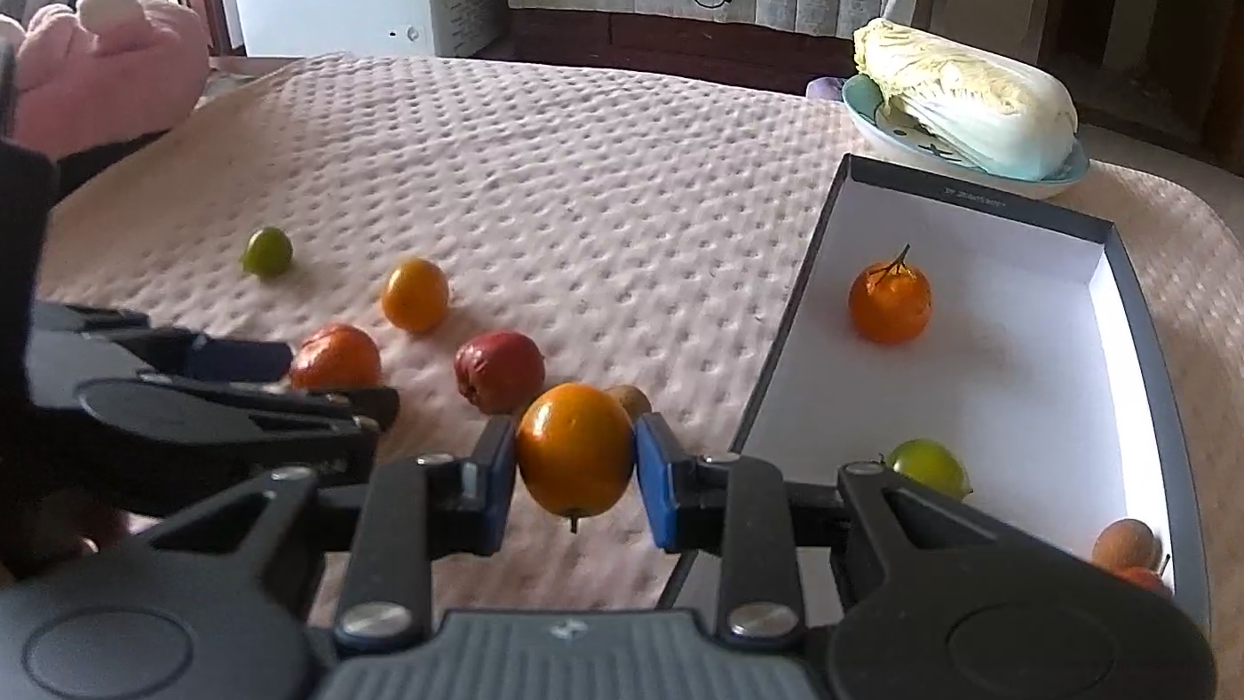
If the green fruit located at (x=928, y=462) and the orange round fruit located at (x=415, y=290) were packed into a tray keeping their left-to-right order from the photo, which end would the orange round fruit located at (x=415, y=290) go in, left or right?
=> left
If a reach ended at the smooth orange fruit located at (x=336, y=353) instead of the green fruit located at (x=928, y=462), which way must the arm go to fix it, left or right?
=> right
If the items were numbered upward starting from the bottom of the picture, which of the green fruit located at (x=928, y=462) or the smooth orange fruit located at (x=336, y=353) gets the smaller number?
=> the green fruit
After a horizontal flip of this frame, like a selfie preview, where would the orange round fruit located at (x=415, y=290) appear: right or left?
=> right
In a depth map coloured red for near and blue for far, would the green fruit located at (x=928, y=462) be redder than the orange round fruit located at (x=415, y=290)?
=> yes
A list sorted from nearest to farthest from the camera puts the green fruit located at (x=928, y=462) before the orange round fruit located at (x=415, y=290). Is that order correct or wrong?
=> correct
